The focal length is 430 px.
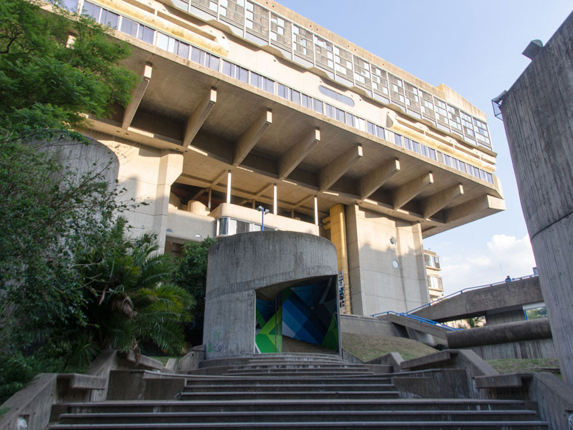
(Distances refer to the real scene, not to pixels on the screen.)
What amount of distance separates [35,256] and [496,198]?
3359 centimetres

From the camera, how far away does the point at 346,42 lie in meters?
32.4

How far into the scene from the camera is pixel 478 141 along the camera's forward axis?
38.0 m

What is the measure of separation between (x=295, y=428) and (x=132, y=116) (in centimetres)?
1979

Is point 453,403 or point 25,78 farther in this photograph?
point 25,78

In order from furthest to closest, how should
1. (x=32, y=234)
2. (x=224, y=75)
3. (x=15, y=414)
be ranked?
1. (x=224, y=75)
2. (x=32, y=234)
3. (x=15, y=414)

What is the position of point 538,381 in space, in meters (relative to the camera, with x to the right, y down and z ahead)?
(3.28, 2.17, 5.62)

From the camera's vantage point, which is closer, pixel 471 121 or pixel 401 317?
pixel 401 317

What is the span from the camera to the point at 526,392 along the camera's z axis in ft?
19.0

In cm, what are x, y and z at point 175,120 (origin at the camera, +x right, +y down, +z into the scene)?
(-630, -539, 2447)

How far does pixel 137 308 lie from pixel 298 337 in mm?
8723

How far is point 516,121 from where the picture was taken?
7.57 meters

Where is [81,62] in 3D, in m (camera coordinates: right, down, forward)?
(-5.61, -4.18, 11.77)

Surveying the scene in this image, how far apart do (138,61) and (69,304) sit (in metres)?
16.3

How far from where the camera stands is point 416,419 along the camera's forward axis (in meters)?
5.34

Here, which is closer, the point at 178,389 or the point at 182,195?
the point at 178,389

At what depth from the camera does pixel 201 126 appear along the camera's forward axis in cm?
2393

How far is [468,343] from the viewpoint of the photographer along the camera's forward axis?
564 inches

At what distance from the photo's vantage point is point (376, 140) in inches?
1023

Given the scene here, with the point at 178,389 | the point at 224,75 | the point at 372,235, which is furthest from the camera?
the point at 372,235

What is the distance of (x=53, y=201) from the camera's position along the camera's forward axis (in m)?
5.90

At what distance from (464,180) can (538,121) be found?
24.9 metres

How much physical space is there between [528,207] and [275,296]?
962 centimetres
